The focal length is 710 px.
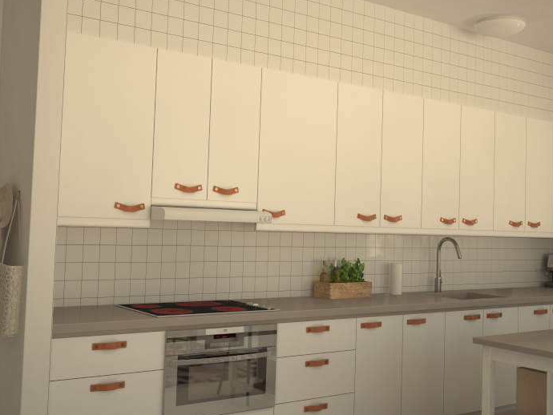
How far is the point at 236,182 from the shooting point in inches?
159

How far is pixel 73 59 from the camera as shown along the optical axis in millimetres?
3466

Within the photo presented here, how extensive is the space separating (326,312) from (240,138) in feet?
3.66

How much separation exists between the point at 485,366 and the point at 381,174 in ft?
5.00

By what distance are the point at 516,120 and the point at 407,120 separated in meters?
1.24

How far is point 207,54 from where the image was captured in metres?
3.94

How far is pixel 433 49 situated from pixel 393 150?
851mm

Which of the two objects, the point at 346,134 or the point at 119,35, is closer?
the point at 119,35

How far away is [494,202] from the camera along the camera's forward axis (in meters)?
5.47

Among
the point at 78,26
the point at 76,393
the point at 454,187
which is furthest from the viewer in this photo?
the point at 454,187

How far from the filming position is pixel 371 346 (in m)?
4.38

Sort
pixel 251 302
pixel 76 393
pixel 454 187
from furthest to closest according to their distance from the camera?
1. pixel 454 187
2. pixel 251 302
3. pixel 76 393

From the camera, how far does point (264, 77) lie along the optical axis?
4163mm

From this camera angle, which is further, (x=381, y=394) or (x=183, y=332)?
(x=381, y=394)

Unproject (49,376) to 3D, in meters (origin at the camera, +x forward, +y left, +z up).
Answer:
(3.13, 1.00, -0.74)

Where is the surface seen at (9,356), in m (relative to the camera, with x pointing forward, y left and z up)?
(3.22, 1.21, -0.68)

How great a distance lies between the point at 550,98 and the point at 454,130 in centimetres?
127

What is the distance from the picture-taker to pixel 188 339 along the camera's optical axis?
142 inches

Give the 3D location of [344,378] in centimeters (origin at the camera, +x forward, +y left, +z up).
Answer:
(425, -40, -101)

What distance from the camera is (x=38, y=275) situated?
10.2ft

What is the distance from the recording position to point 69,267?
380 centimetres

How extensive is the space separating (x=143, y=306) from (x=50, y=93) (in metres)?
1.33

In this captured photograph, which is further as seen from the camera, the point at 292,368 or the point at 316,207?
the point at 316,207
